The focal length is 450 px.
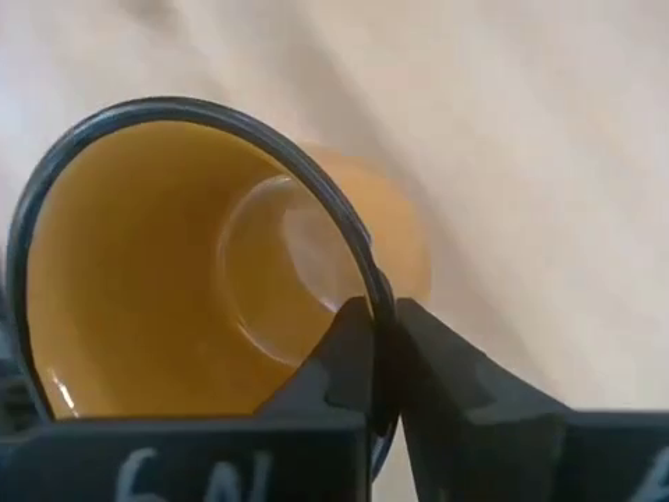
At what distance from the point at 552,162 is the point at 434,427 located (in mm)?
292

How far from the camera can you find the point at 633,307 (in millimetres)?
308

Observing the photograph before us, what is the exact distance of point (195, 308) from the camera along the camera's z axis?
16.4cm

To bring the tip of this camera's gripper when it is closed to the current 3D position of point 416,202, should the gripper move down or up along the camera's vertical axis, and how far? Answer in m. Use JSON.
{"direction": "up", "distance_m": 0.054}

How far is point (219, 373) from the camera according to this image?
0.514 feet

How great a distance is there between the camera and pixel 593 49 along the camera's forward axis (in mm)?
312

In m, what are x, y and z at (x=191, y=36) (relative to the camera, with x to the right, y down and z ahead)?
(-0.111, -0.166, 0.350)

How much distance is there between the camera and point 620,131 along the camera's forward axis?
30.8cm

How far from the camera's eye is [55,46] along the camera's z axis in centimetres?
36.7

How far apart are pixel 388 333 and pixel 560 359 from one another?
0.270 meters

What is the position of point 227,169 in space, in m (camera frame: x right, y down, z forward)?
(-0.034, -0.026, 0.146)

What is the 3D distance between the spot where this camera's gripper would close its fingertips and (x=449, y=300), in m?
0.227

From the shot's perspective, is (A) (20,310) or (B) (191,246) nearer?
(A) (20,310)

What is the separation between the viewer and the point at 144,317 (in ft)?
0.483

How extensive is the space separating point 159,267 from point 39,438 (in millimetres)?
125

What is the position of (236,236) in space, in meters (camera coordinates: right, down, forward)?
(-0.038, -0.006, 0.175)

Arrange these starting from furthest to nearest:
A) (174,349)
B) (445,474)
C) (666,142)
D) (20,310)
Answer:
(666,142)
(174,349)
(20,310)
(445,474)

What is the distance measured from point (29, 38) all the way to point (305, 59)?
0.232 meters

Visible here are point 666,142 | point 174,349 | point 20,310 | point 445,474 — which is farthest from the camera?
point 666,142

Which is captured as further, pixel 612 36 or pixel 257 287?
pixel 612 36

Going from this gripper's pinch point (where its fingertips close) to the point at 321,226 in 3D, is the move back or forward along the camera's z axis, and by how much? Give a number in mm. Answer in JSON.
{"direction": "forward", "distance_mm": 59}

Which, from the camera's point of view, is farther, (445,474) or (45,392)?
(45,392)

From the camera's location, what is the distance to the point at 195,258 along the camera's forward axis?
16.5 cm

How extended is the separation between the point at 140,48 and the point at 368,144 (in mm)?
197

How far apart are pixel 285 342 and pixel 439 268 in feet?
0.597

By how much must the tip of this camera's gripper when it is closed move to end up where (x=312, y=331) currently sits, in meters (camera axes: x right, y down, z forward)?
(-0.020, 0.012, 0.064)

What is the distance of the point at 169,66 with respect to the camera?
353 mm
